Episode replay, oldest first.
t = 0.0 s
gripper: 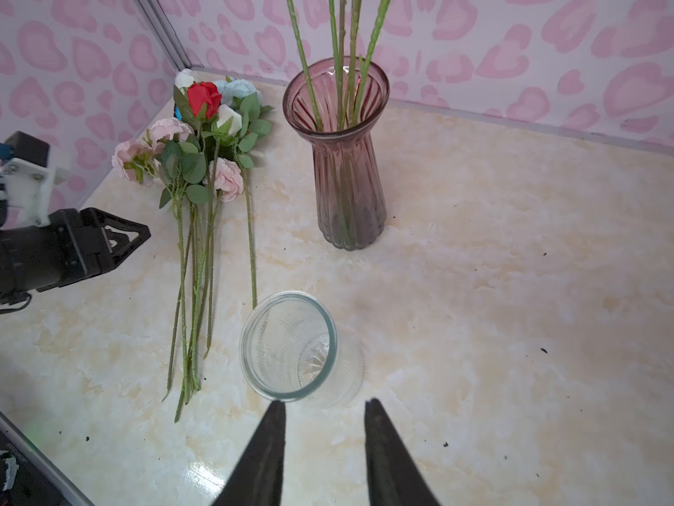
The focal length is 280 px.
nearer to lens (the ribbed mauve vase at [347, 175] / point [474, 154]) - The ribbed mauve vase at [347, 175].
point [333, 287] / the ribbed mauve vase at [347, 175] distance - 16.4 cm.
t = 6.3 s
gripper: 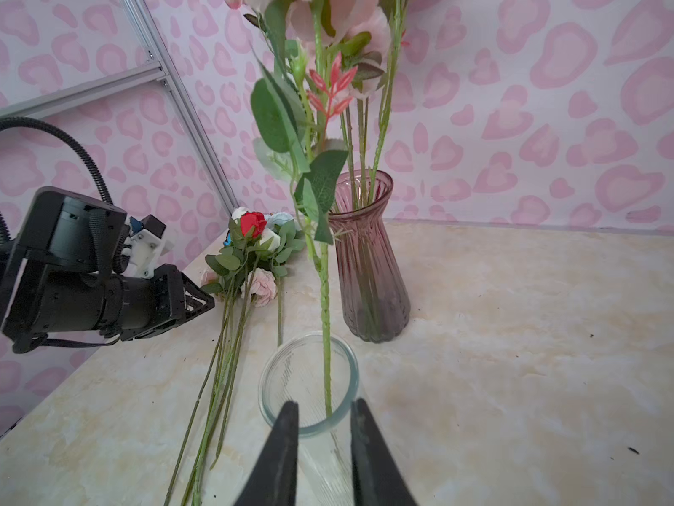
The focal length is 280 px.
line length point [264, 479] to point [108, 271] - 29.3 cm.
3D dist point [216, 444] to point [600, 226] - 68.2 cm.
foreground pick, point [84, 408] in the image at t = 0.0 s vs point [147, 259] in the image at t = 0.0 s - Point [84, 408] in the image at t = 0.0 s.
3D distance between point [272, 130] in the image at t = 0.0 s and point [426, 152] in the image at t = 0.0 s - 29.7 cm.
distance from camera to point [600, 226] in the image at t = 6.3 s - 50.6 cm.
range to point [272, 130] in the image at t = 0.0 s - 56.0 cm.
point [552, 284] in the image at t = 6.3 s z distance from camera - 42.6 cm.
